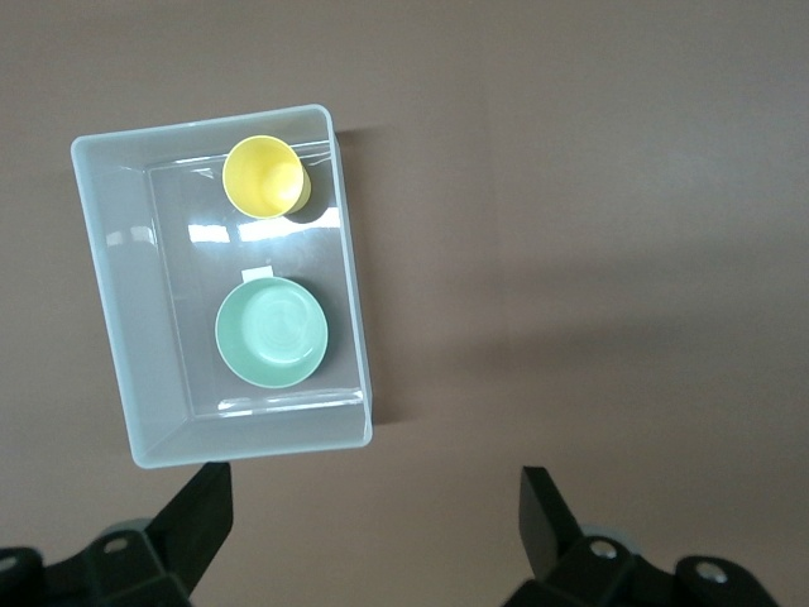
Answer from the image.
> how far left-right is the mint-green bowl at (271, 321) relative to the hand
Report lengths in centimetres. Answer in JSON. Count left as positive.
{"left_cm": 14.8}
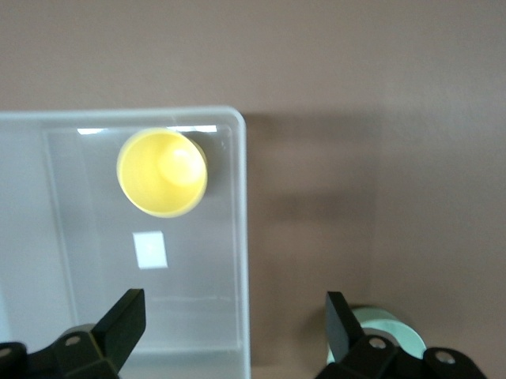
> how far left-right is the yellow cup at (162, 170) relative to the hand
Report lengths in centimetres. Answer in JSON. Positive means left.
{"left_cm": 9.6}
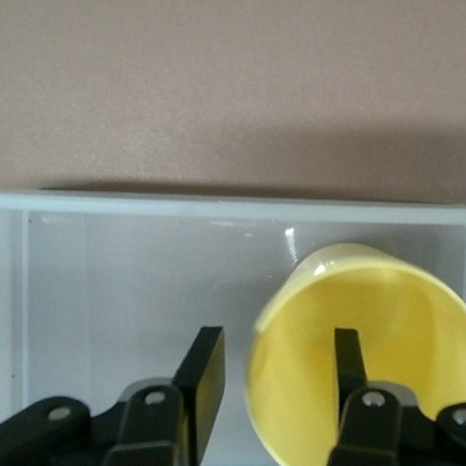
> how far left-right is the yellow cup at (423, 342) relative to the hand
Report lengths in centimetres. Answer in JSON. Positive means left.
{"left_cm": -5.6}
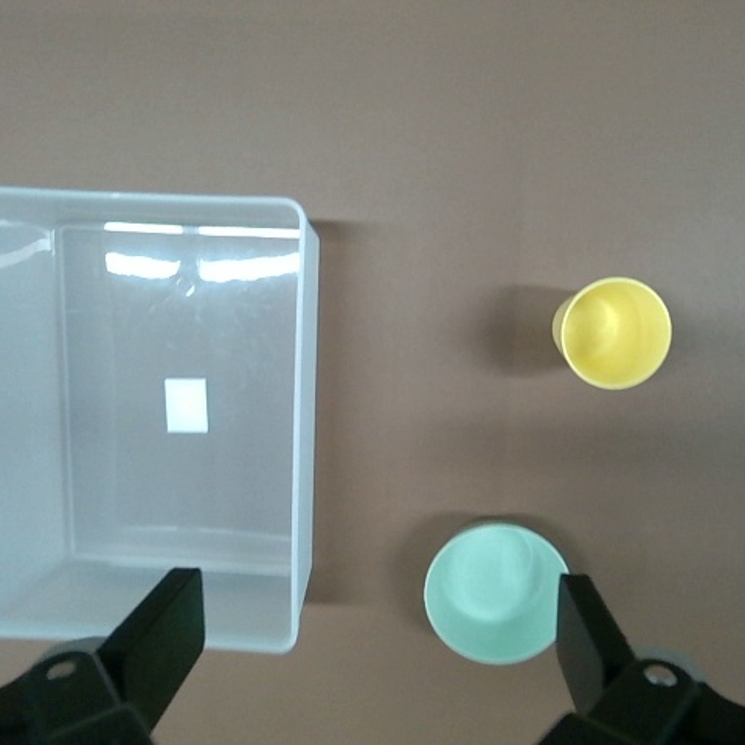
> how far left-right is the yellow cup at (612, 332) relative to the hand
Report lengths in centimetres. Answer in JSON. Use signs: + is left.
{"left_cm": -16.9}
